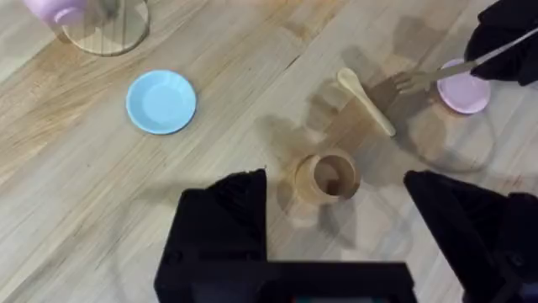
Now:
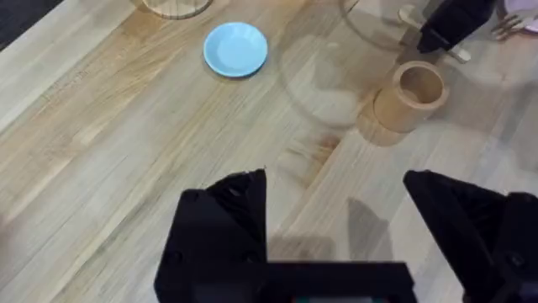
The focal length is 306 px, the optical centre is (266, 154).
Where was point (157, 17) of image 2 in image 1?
[80, 51]
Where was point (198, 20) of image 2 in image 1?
[126, 60]
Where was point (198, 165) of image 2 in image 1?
[110, 227]
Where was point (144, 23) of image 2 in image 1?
[63, 56]
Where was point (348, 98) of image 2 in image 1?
[273, 166]
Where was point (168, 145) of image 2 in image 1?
[79, 202]
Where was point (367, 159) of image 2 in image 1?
[281, 230]
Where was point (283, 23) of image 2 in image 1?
[218, 73]
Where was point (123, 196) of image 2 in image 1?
[26, 256]
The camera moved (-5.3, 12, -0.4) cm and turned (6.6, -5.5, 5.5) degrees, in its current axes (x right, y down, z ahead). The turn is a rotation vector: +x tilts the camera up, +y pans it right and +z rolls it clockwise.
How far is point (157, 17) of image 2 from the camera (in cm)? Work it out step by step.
In image 1: (80, 51)
Lens distortion: small
Corrected for the turn = (80, 51) rotated by (-6.6, 5.5, -5.5) degrees = (116, 108)
Shift in y = 108 - 17 = 91 px
Pixels from centre = 108 - 154 = -46 px
Depth = (focal length * move down - pixels from centre * move ahead) / shift = (306 * 12 - (-46) * (-0.4)) / 91 = (3672 - 18.4) / 91 = 3653.6 / 91 = 40.1 cm
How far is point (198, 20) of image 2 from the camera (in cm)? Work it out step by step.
In image 1: (126, 60)
Lens distortion: small
Corrected for the turn = (126, 60) rotated by (-6.6, 5.5, -5.5) degrees = (157, 112)
Shift in y = 112 - 20 = 92 px
Pixels from centre = 112 - 154 = -42 px
Depth = (focal length * move down - pixels from centre * move ahead) / shift = (306 * 12 - (-42) * (-0.4)) / 92 = (3672 - 16.8) / 92 = 3655.2 / 92 = 39.7 cm
